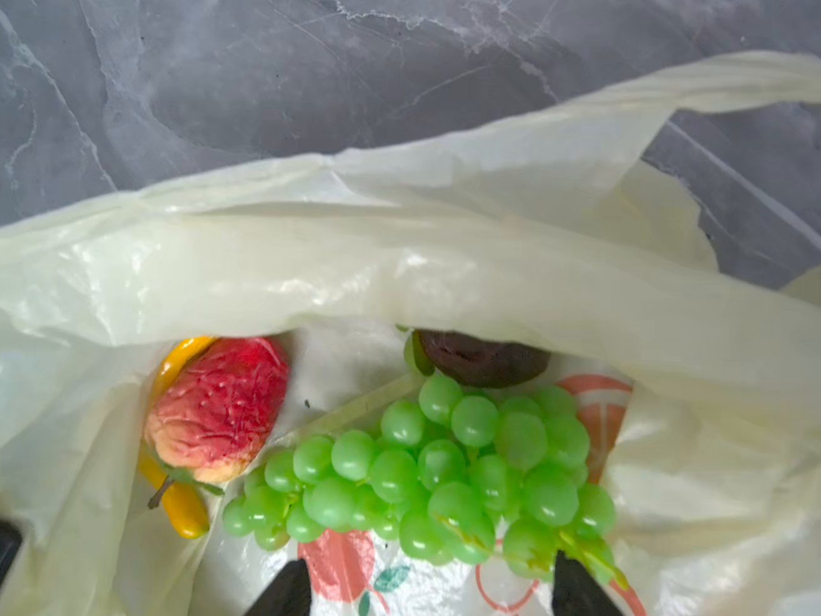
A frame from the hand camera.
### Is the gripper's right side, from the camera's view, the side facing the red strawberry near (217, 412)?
No

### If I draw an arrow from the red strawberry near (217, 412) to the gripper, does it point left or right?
Right

